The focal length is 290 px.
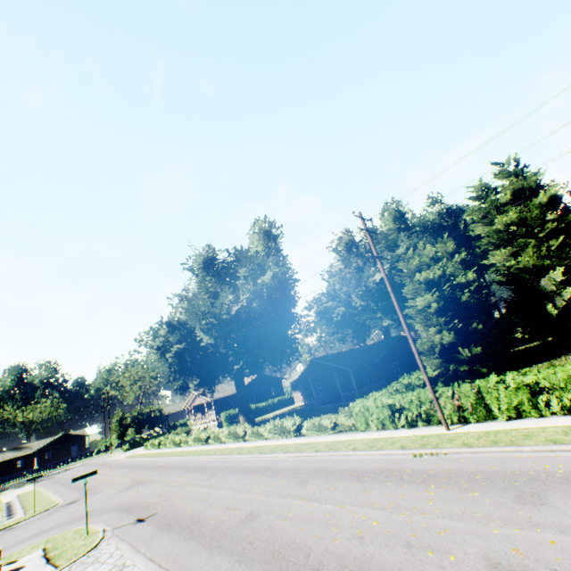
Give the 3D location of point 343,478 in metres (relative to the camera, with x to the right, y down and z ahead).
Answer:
(2.28, 7.65, 11.30)

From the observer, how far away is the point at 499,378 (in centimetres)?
1305

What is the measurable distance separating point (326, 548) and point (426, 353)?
2312 cm

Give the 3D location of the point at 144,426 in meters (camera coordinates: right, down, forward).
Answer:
(-27.58, 27.58, 55.69)

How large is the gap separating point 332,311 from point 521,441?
1514 inches

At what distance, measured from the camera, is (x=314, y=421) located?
20547mm

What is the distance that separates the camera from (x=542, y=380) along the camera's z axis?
37.5ft

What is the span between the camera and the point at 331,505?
9.36m

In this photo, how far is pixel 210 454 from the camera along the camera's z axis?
2425 cm

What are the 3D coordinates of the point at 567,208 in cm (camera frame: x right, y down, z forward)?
(3542, -968, 3581)

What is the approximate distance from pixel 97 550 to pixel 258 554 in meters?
7.84

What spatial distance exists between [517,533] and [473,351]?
19.8 meters

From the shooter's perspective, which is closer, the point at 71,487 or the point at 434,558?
the point at 434,558

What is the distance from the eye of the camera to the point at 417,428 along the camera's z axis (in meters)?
14.7

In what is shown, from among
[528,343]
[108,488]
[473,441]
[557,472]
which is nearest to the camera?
[557,472]

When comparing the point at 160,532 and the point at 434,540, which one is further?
the point at 160,532

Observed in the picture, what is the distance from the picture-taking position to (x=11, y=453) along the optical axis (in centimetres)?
6625

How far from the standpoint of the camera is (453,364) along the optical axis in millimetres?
23391

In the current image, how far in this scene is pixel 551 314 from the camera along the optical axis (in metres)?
33.2

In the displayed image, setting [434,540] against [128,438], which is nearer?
[434,540]

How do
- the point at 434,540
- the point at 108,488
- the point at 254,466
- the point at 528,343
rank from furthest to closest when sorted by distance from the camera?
the point at 528,343 > the point at 108,488 > the point at 254,466 > the point at 434,540

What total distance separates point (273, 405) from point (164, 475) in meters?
28.5

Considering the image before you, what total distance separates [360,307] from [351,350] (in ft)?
35.2
